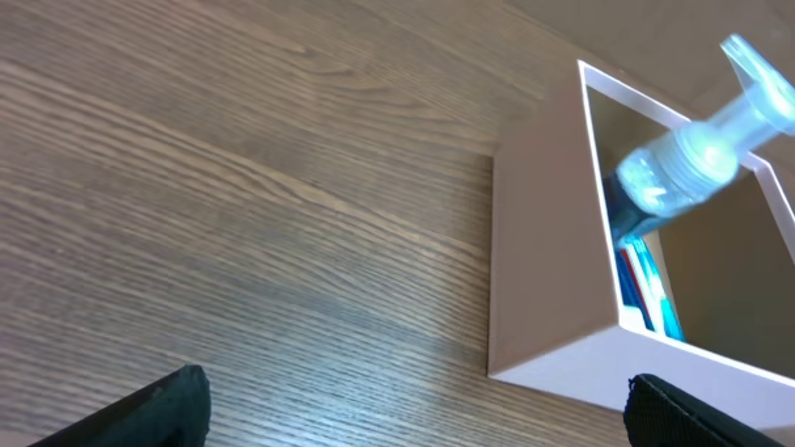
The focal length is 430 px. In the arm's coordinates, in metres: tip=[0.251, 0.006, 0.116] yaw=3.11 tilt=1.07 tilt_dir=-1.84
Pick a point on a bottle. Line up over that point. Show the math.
Bottle: at (671, 174)
Going straight down, the gripper lands at: (301, 446)
Error right in the picture ≈ 0.160 m
Error up in the picture ≈ 0.134 m
Picture right, in the arm's axes = (cos(yaw), sin(yaw)) = (cos(3.11), sin(3.11)) = (-1.000, 0.032)
Picture up, in the arm's axes = (-sin(yaw), cos(yaw)) = (-0.032, -1.000)
Move = error right · picture right + error up · picture up = 0.160 · (-1.000, 0.032) + 0.134 · (-0.032, -1.000) = (-0.164, -0.129) m
Goal = tip + move = (0.251, 0.006) + (-0.164, -0.129) = (0.087, -0.123) m
Length of the move = √((-0.164)² + (-0.129)²) = 0.209 m
Lined up before the move (within 0.02 m)? 0.209 ≥ 0.02, so no
